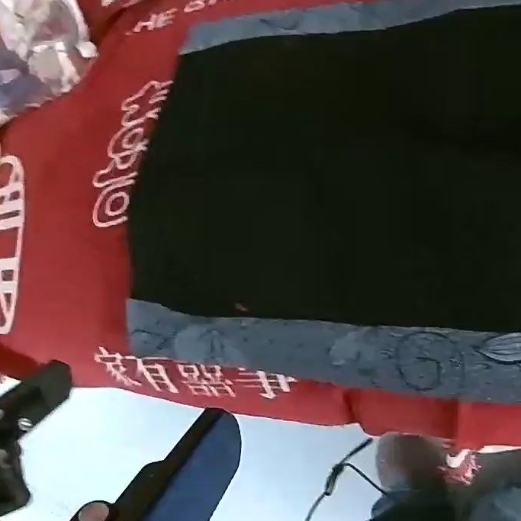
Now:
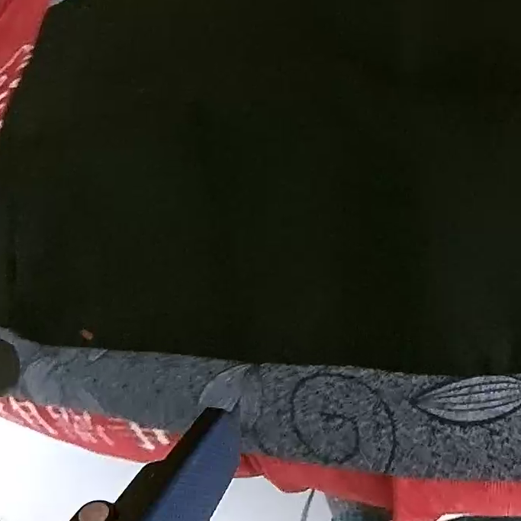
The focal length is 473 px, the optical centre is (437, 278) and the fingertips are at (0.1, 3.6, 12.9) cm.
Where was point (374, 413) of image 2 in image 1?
[451, 356]
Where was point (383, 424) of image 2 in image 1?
[456, 363]
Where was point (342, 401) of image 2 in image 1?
[431, 349]
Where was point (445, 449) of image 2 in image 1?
[494, 380]
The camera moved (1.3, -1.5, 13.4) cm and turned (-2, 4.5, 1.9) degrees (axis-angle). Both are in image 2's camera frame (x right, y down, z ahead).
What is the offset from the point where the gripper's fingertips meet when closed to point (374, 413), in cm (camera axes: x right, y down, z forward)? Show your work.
Match in image 1: (451, 356)
Lens distortion: small
Corrected for the turn = (451, 356) rotated by (2, -4.5, -1.9) degrees = (416, 339)
Disparity in y = 339 - 413 = -74 px
Pixels from centre = 339 - 278 = 61 px
Depth = (focal length * move down - pixels from centre * move ahead) / disparity = (473 * (-1.5) - 61 * 13.4) / (-74) = (-709.5 - 817.4) / (-74) = -1526.9 / (-74) = 20.6 cm
Right of the camera ~ -2.8 cm
Down from the camera ~ 6.1 cm
Offset = (right, down, depth) - fingertips = (-2.8, 6.1, 20.6) - (0.1, 3.6, 12.9) = (-2.9, 2.5, 7.7) cm
Between the fingers? no
